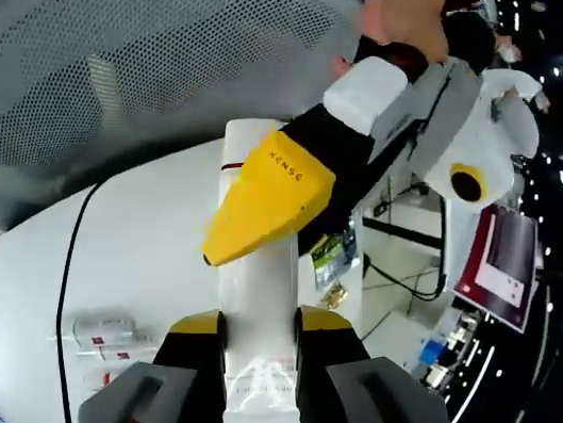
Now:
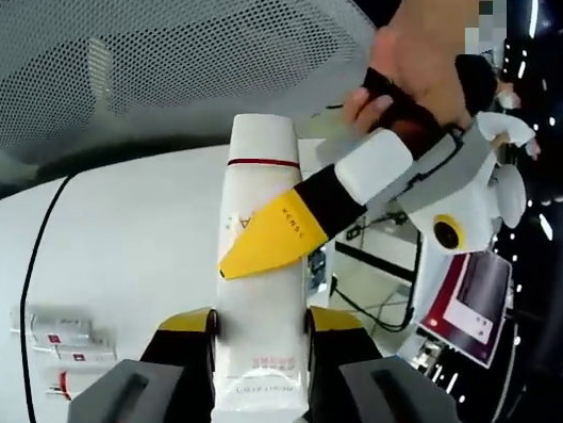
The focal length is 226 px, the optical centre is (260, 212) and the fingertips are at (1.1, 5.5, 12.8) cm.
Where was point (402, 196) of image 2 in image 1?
[415, 155]
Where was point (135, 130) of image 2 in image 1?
[147, 133]
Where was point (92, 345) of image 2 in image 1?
[135, 342]
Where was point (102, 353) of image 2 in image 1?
[147, 348]
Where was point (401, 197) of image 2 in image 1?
[414, 158]
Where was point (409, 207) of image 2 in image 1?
[424, 165]
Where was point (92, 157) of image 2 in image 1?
[110, 164]
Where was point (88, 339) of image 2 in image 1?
[132, 336]
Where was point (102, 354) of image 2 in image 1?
[147, 349]
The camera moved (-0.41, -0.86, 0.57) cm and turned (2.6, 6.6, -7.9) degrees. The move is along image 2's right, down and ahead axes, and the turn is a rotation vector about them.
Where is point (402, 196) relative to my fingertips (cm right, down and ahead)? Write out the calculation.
Match in image 1: (415, 155)
Lens distortion: too large to triangulate
Estimated depth ≈ 13.4 cm
Right of the camera ≈ 9.8 cm
Down from the camera ≈ -1.1 cm
Offset = (right, down, depth) - fingertips = (9.8, -1.1, 13.4) - (1.1, 5.5, 12.8) = (8.7, -6.6, 0.6) cm
Between the fingers? no
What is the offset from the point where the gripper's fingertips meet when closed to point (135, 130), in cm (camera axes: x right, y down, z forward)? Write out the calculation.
Match in image 1: (147, 133)
Lens distortion: too large to triangulate
Estimated depth ≈ 18.7 cm
Right of the camera ≈ -12.3 cm
Down from the camera ≈ -8.0 cm
Offset = (right, down, depth) - fingertips = (-12.3, -8.0, 18.7) - (1.1, 5.5, 12.8) = (-13.4, -13.5, 5.9) cm
Between the fingers? no
